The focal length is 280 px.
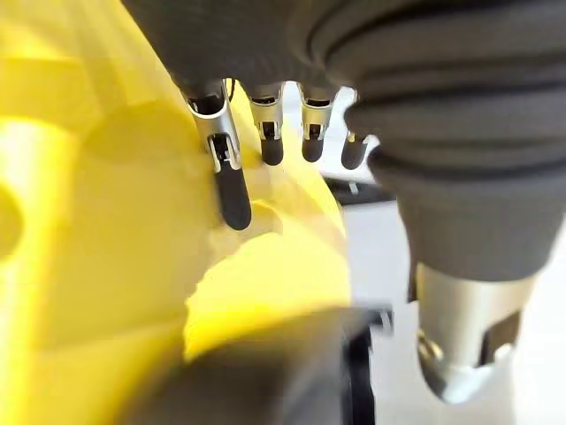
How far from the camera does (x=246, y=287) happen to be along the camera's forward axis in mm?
139

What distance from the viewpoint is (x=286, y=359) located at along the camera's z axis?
115 mm

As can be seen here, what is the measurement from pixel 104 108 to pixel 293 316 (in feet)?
0.405

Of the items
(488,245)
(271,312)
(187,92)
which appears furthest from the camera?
(271,312)

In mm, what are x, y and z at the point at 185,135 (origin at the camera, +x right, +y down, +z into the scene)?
(-47, -43, 126)

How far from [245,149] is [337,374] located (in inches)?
4.95

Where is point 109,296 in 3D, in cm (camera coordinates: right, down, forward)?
(-6.3, 2.4, 9.8)

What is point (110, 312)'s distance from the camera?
0.097m

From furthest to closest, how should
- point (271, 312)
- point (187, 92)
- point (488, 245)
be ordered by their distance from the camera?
point (271, 312) > point (187, 92) > point (488, 245)

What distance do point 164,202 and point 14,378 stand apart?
71mm

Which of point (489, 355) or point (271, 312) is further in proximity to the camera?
point (271, 312)

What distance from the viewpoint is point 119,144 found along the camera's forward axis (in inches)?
4.24

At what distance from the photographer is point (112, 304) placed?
0.098 meters

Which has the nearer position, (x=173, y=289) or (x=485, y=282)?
(x=485, y=282)

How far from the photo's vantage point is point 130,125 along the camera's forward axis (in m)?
0.111

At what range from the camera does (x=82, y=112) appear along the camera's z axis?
0.100 meters

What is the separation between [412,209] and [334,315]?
0.110 metres

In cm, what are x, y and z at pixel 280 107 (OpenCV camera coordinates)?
(-0.4, -5.8, 13.2)

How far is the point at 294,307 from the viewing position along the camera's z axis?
0.154 meters

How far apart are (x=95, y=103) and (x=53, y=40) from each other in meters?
0.022

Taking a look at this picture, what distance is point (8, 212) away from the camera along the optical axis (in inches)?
3.28

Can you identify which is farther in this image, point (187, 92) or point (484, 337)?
point (187, 92)

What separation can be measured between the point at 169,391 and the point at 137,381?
0.037 ft
